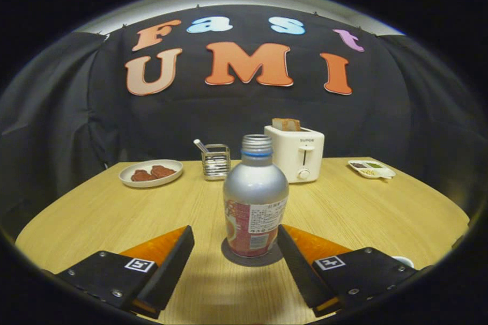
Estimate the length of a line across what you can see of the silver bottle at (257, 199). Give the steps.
Actual span ≈ 6.7 cm
Edge pixels: (223, 199), (286, 200)
Span in the image = sqrt((286 - 223)^2 + (200 - 199)^2) = 63 px
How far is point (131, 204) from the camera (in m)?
0.374
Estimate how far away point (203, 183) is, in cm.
48.6
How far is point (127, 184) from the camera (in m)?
0.447
